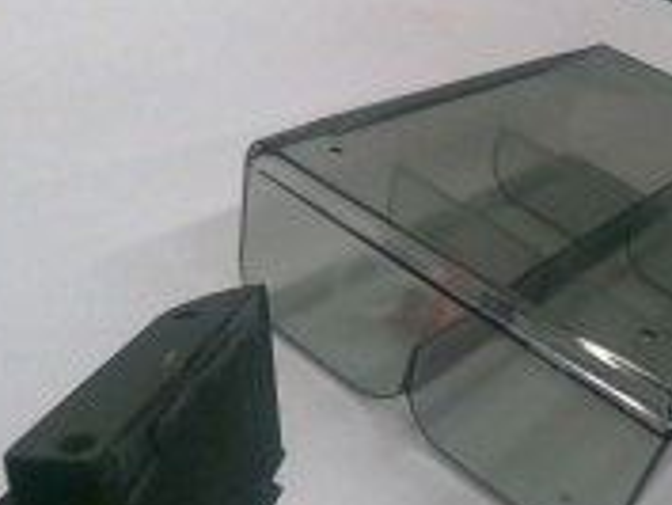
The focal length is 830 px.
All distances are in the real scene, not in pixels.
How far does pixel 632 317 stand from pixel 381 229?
10.9cm

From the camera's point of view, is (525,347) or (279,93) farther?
(279,93)

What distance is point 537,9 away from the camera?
1.682 ft

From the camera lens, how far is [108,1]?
1.295 ft

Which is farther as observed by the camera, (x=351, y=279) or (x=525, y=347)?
(x=351, y=279)

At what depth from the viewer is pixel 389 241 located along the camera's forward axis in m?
0.193

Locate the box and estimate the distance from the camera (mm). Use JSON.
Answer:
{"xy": [560, 263], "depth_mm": 234}

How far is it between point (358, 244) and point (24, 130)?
5.92 inches

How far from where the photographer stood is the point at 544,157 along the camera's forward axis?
1.083ft

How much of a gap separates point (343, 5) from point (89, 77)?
16.0 centimetres

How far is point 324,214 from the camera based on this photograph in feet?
0.661

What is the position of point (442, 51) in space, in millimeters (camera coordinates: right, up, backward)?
(55, 102, -426)

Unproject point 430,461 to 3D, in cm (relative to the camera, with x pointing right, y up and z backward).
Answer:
(2.3, -5.1, -20.0)

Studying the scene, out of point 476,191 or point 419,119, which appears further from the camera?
point 476,191

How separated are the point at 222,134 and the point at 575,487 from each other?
0.196 metres

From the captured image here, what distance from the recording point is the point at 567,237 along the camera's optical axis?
290mm

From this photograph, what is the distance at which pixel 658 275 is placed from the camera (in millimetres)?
280

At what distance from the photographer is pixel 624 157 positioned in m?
0.329
